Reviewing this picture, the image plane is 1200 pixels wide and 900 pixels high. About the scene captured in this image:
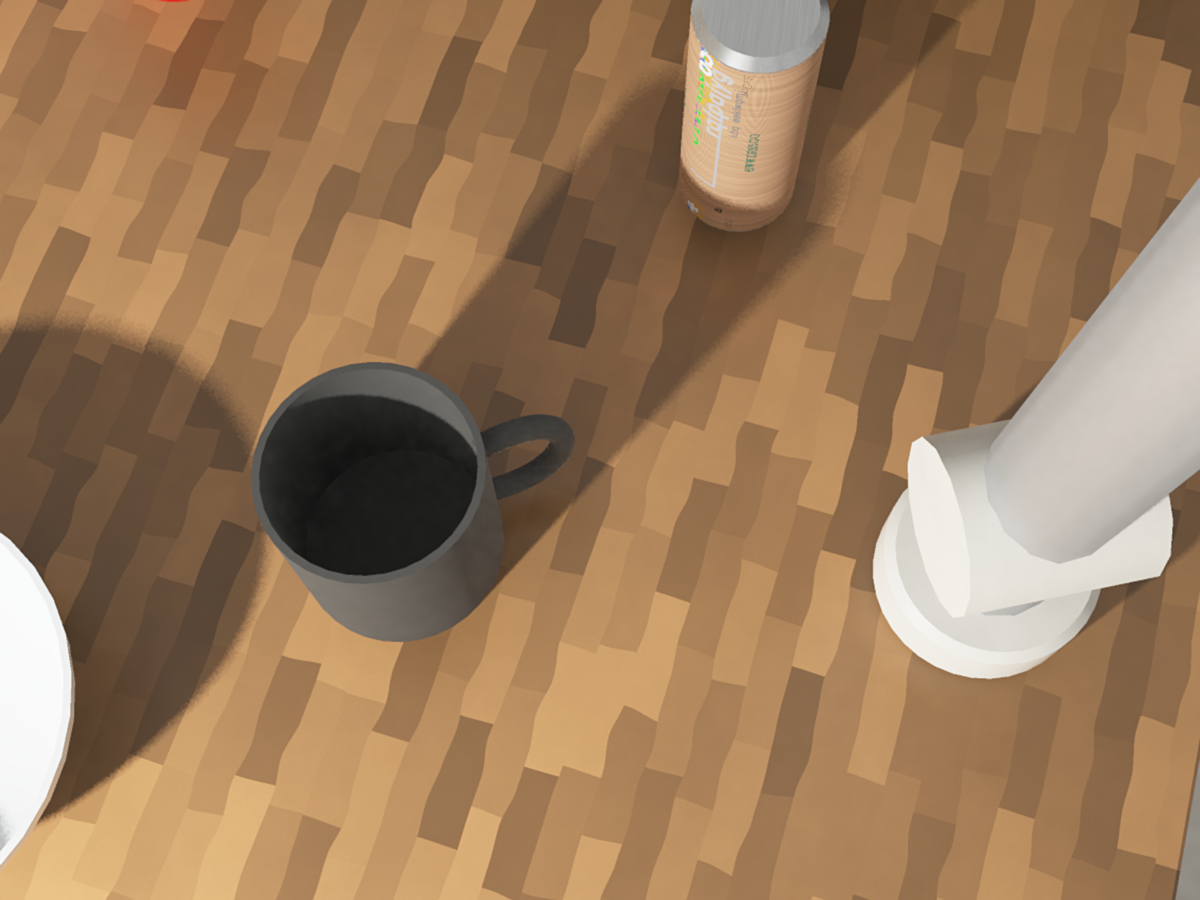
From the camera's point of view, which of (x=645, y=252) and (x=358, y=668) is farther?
(x=645, y=252)

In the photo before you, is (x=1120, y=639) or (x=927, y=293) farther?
(x=927, y=293)

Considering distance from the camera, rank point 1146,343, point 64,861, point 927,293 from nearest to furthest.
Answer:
point 1146,343
point 64,861
point 927,293

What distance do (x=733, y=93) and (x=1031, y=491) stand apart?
0.675 feet

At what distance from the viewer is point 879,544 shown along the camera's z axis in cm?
62.9

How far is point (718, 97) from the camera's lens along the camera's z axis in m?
0.598

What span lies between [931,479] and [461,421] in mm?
176

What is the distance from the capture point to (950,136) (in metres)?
0.713

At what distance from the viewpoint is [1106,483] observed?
43.9 cm

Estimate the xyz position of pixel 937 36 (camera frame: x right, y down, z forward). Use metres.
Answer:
(0.162, -0.199, 0.732)

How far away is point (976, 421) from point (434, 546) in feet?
0.791

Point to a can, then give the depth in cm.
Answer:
(748, 106), 59.6 cm

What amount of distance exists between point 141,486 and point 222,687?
3.84 inches

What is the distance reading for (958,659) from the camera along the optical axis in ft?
1.975

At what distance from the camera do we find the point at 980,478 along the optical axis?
1.708ft

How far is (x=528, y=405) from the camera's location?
669mm

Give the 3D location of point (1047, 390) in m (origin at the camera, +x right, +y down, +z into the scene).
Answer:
(0.131, -0.017, 0.447)

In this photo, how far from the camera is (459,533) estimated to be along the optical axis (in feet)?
1.810
